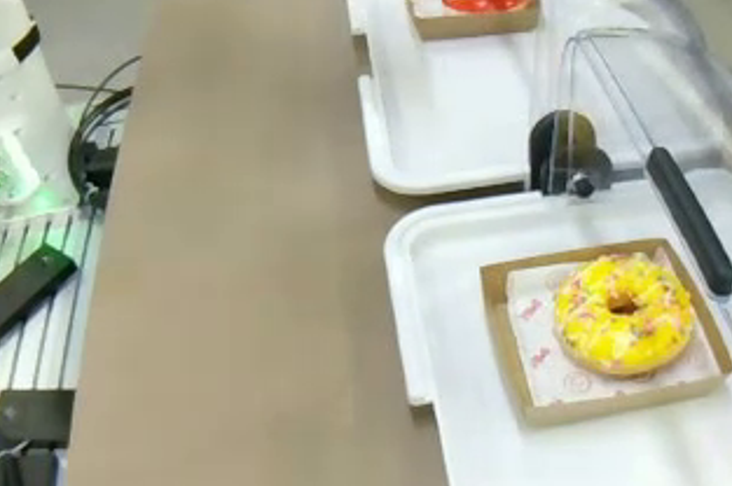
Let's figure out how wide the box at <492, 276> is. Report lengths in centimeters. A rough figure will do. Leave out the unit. 15
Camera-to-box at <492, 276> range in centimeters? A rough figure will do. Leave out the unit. 59
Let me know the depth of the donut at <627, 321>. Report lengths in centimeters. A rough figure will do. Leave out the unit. 55
